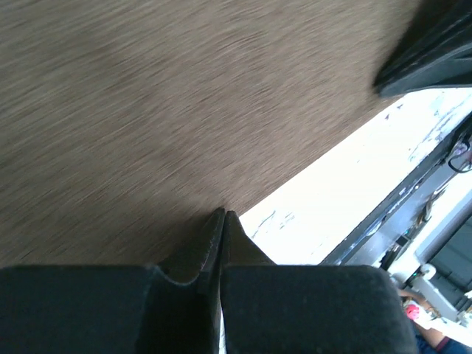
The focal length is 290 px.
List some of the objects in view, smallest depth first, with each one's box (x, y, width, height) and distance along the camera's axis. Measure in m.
- brown mat: [0, 0, 418, 265], 0.086 m
- pink object: [405, 305, 15, 15], 0.793 m

